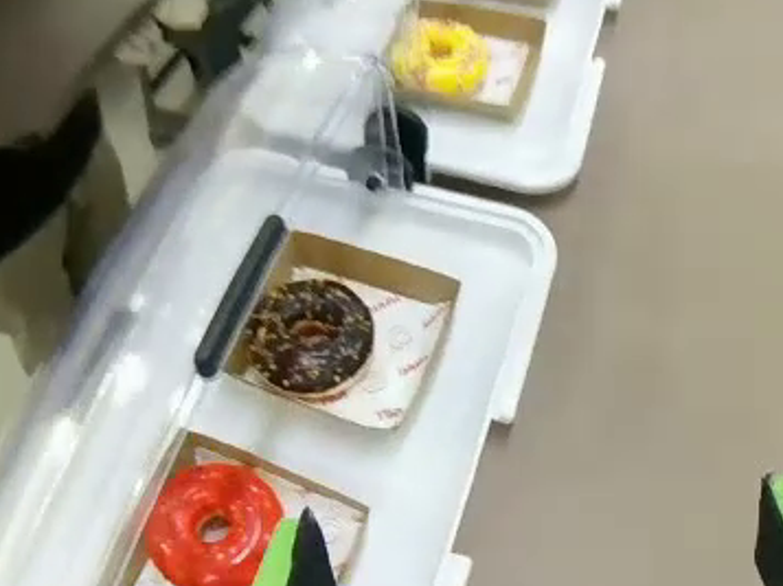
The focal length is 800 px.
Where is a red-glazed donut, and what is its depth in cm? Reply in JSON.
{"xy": [218, 497], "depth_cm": 47.9}
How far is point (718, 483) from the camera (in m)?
0.540
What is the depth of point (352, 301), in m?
0.572
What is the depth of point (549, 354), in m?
0.592
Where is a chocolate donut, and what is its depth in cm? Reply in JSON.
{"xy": [310, 334], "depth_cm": 56.3}
